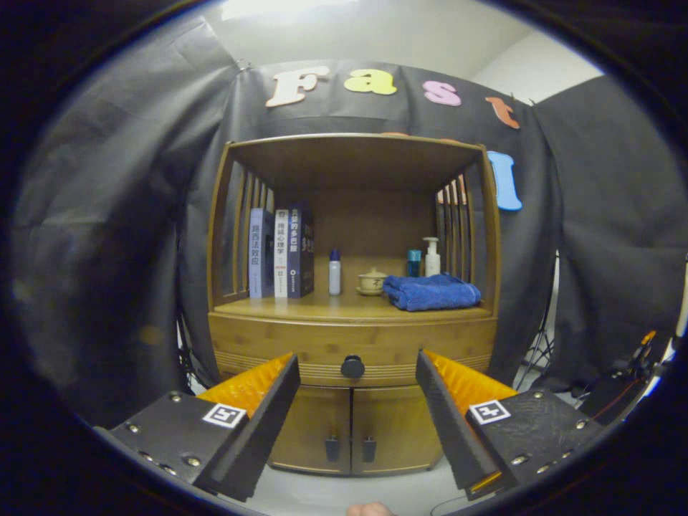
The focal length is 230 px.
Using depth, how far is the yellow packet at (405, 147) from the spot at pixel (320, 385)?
Not visible
Between the spot at pixel (258, 178) and the cabinet at (355, 336), which is further from where the shot was taken?
The spot at pixel (258, 178)
Straight-line distance, the black round knob at (353, 366) to the spot at pixel (269, 178)?
Approx. 0.602 metres
Find a deep blue towel and give the pixel.
(432, 292)
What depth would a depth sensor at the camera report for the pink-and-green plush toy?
No pink-and-green plush toy in this image
What distance separates the spot at pixel (410, 423) from the camera?
Approx. 0.359 metres
